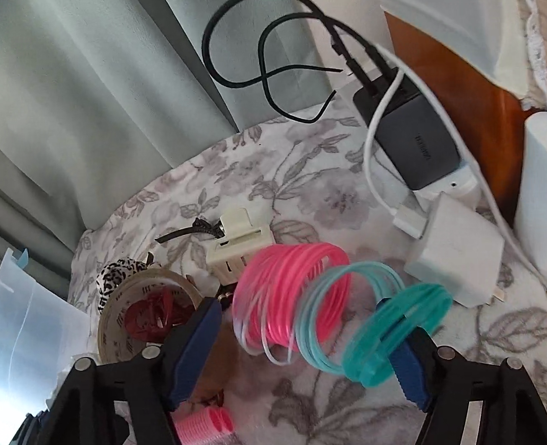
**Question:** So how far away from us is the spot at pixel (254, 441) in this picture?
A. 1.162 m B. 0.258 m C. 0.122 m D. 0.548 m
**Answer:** C. 0.122 m

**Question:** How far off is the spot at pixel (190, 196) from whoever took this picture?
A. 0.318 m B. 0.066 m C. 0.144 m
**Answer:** A. 0.318 m

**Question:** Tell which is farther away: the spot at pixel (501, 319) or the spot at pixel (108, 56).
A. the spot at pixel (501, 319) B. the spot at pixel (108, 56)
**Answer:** B. the spot at pixel (108, 56)

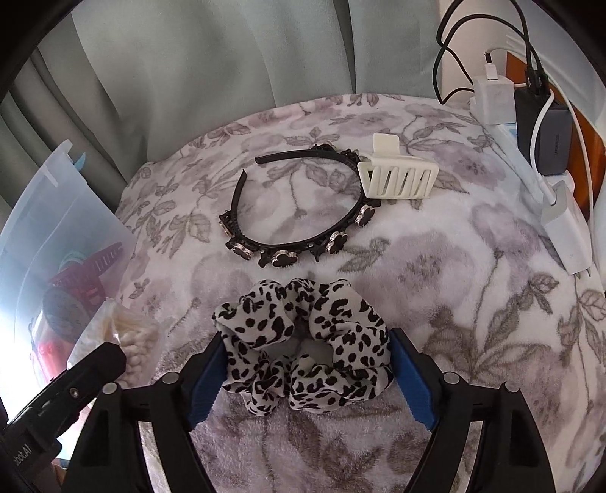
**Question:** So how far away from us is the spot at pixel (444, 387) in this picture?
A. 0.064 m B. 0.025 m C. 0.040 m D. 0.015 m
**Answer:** A. 0.064 m

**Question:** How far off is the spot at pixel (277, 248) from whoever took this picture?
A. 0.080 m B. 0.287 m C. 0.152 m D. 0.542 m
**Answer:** C. 0.152 m

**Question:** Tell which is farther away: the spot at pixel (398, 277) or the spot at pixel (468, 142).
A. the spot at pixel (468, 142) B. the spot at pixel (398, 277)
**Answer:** A. the spot at pixel (468, 142)

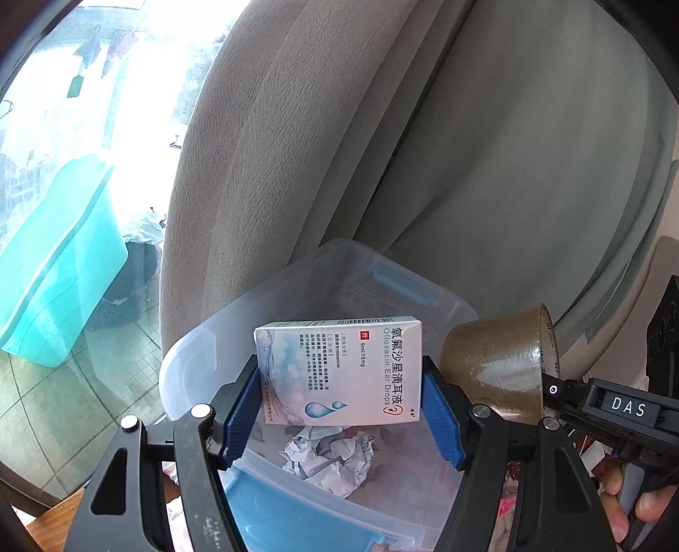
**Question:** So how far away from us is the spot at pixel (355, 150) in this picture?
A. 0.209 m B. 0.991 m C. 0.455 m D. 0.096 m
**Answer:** A. 0.209 m

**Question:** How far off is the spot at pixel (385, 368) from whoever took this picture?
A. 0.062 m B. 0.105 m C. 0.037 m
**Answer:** B. 0.105 m

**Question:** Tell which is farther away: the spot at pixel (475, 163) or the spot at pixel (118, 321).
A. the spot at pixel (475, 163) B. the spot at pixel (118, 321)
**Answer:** B. the spot at pixel (118, 321)

